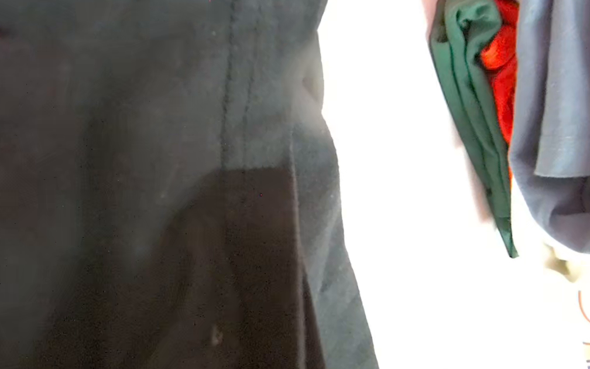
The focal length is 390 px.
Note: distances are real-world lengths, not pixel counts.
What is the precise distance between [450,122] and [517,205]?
67 mm

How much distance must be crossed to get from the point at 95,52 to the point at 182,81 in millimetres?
20

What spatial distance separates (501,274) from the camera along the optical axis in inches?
13.73

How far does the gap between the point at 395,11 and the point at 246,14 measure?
0.18 metres

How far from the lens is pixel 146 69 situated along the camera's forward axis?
87 mm

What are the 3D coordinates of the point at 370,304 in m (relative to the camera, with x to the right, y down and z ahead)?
(0.036, 0.056, 0.204)

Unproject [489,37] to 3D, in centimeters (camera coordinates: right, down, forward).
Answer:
(11.7, -8.5, 26.0)

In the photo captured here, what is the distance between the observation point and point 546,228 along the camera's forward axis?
9.94 inches

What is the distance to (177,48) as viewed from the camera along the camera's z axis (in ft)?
0.29

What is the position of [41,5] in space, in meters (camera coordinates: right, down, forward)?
(-0.052, -0.034, 0.074)

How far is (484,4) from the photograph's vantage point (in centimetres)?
25.3

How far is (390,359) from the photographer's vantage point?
8.38 inches

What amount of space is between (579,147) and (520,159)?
0.092 ft

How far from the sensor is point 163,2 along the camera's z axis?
86mm

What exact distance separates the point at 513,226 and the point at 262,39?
0.836 feet

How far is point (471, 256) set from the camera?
305 mm

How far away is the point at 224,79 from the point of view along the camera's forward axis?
0.308 ft
